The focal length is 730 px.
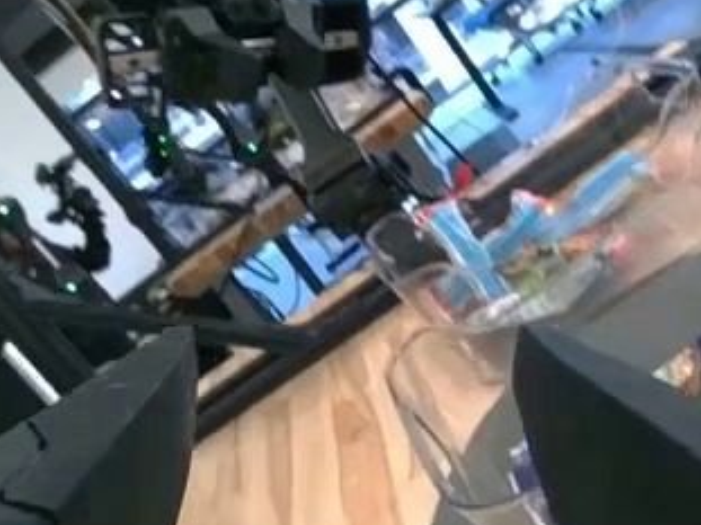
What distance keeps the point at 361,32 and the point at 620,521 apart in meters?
0.464

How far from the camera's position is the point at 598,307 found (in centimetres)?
52.9

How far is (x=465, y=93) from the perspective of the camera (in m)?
4.872

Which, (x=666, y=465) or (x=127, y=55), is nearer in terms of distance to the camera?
(x=666, y=465)

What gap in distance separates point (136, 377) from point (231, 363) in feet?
2.922

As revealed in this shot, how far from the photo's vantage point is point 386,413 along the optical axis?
595mm

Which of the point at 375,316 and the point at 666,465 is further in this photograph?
the point at 375,316

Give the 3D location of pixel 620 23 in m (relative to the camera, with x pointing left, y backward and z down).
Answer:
(-1.667, -4.609, -1.482)

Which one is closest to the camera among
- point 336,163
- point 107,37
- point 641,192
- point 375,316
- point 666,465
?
point 666,465

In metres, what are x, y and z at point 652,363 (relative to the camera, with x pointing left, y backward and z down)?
(-0.176, -0.444, 0.059)

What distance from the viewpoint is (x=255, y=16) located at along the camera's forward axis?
1.540 ft

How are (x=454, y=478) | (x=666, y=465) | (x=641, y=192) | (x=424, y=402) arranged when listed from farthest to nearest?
(x=641, y=192)
(x=424, y=402)
(x=454, y=478)
(x=666, y=465)

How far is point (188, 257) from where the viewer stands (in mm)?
1924

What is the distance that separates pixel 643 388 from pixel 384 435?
49.7 cm

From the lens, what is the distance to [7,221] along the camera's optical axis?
1959 millimetres

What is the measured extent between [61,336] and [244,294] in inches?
45.00

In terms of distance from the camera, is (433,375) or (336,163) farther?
(336,163)

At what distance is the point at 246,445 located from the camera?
0.713 metres

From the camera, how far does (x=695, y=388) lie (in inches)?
14.55

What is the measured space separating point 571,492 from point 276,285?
82.37 inches

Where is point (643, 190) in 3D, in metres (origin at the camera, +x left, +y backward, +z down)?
(-0.242, -0.625, -0.060)

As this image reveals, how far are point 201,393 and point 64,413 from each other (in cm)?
87.9

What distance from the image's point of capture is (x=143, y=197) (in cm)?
242.3
